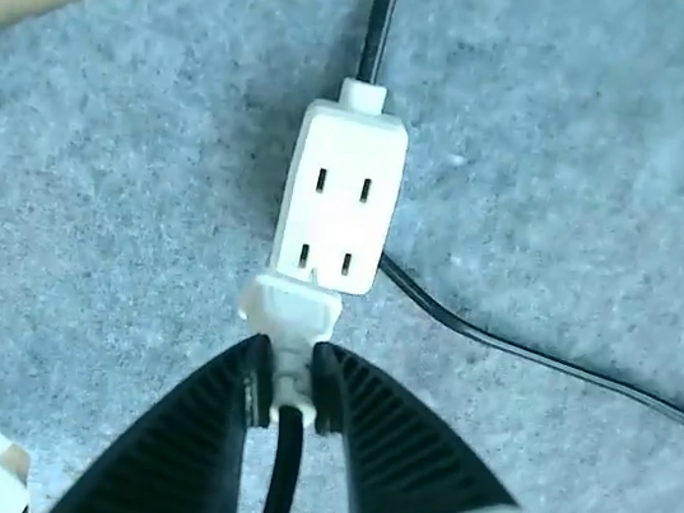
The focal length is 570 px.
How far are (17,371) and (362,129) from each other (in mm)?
148

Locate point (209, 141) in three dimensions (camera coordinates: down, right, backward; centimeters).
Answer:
(-3.3, -3.8, -16.3)

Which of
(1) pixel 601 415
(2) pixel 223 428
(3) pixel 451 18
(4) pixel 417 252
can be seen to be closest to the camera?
(2) pixel 223 428

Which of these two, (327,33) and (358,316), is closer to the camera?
(327,33)

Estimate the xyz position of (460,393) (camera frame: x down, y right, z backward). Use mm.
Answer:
(47, 41, -200)

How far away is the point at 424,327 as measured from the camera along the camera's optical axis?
18.9 centimetres

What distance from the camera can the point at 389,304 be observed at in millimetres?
185

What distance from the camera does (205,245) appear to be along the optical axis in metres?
0.18

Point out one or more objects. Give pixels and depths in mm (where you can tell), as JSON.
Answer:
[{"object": "thin black cord", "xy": [384, 1]}, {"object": "white plug", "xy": [289, 311]}, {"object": "white block", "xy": [342, 199], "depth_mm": 149}]

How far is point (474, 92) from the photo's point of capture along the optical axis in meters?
0.15

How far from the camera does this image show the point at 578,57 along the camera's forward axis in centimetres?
15.0

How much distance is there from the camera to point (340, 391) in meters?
0.11

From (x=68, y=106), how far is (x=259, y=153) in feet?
0.18

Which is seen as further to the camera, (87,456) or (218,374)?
(87,456)

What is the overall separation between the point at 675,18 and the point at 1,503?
0.27 m

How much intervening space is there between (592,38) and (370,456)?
120mm

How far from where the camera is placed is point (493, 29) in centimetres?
14.8

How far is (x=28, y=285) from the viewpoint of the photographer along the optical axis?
185 mm
